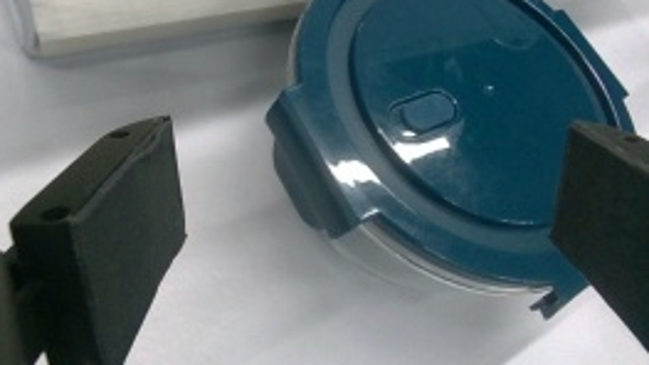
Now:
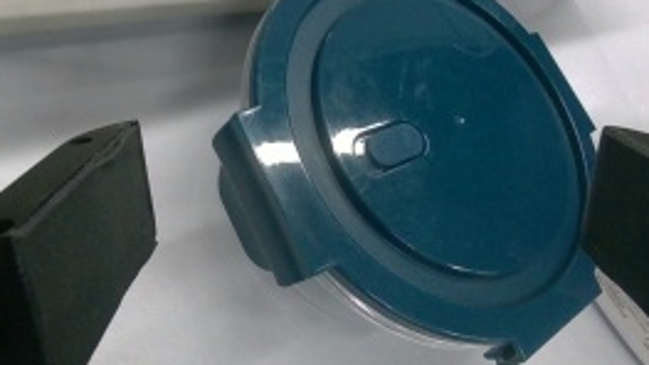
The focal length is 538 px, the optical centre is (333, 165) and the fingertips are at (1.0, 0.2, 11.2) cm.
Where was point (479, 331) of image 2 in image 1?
[523, 274]
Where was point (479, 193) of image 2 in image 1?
[512, 152]
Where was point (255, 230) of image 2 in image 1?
[306, 192]
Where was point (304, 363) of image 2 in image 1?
[361, 326]
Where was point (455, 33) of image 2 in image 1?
[481, 14]
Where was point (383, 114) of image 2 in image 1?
[416, 86]
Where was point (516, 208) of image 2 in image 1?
[550, 165]
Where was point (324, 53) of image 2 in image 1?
[359, 36]
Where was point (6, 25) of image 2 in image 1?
[88, 41]
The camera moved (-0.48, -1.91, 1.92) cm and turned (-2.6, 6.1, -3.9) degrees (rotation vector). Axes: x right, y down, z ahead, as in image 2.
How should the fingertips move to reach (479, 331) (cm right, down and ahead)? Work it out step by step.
Same point in image 1: (523, 274)
Lens distortion: small
With the camera's turn undone = (523, 274) rotated by (2.6, -6.1, 3.9) degrees = (453, 256)
Disparity in y = 256 - 331 = -75 px
Pixels from centre = 256 - 165 = 91 px
Depth = (focal length · move down - pixels from centre · move ahead) / disparity = (538 · (-1.91) - 91 · 1.92) / (-75) = (-1027.58 - 174.72) / (-75) = -1202.3 / (-75) = 16.0 cm
Right of the camera = (x - centre x) · depth / focal length = (479 - 333) · 16.0 / 538 = 4.3 cm
Down from the camera = (y - centre y) · depth / focal length = (331 - 165) · 16.0 / 538 = 4.9 cm
From the fingertips = (right, down, depth) - fingertips = (4.3, 4.9, 16.0) - (1.0, 0.2, 11.2) = (3.3, 4.7, 4.8) cm
Is that point where the fingertips would close? no
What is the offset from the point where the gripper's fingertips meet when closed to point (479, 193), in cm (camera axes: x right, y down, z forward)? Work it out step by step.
Same point in image 1: (512, 152)
Lens distortion: small
With the camera's turn undone = (512, 152) rotated by (2.6, -6.1, 3.9) degrees = (452, 138)
Disparity in y = 138 - 193 = -55 px
Pixels from centre = 138 - 165 = -27 px
Depth = (focal length · move down - pixels from centre · move ahead) / disparity = (538 · (-1.91) - (-27) · 1.92) / (-55) = (-1027.58 - (-51.84)) / (-55) = -975.74 / (-55) = 17.7 cm
Right of the camera = (x - centre x) · depth / focal length = (479 - 333) · 17.7 / 538 = 4.8 cm
Down from the camera = (y - centre y) · depth / focal length = (193 - 165) · 17.7 / 538 = 0.9 cm
From the fingertips = (right, down, depth) - fingertips = (4.8, 0.9, 17.7) - (1.0, 0.2, 11.2) = (3.8, 0.7, 6.5) cm
Is that point where the fingertips would close? no
